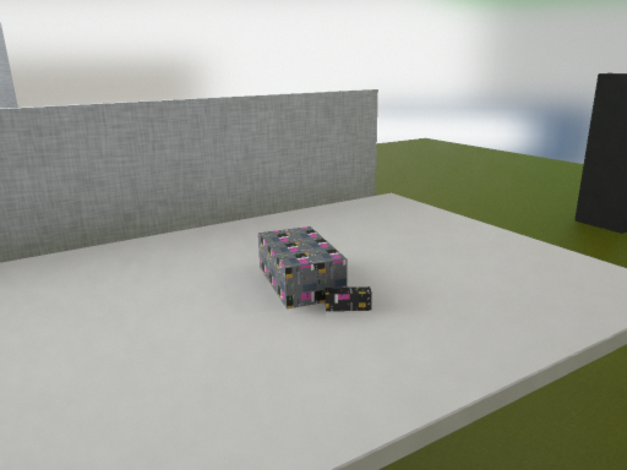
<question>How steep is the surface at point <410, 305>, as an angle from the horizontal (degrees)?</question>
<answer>0</answer>
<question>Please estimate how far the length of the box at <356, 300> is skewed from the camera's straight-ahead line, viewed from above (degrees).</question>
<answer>89</answer>
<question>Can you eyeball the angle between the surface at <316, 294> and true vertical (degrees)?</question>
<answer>0</answer>
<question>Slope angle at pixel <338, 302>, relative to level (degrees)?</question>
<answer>90</answer>
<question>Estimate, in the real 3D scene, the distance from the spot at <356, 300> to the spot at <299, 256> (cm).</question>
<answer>12</answer>
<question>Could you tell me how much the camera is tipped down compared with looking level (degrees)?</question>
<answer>19</answer>
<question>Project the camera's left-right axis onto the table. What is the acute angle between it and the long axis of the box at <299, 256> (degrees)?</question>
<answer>71</answer>
